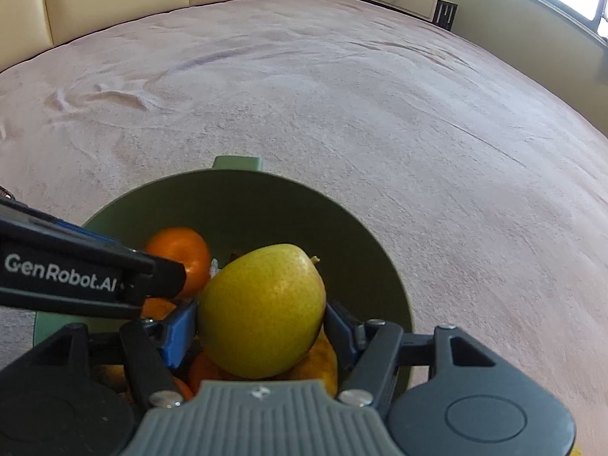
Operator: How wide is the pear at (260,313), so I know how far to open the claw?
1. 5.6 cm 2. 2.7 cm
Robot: 1. 5.6 cm
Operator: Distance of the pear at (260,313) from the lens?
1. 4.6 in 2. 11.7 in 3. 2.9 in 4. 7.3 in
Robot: 1. 4.6 in
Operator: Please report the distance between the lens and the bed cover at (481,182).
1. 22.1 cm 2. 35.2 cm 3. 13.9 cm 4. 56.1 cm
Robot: 2. 35.2 cm
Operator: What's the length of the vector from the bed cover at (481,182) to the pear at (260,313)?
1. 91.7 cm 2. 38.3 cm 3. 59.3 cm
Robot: 2. 38.3 cm
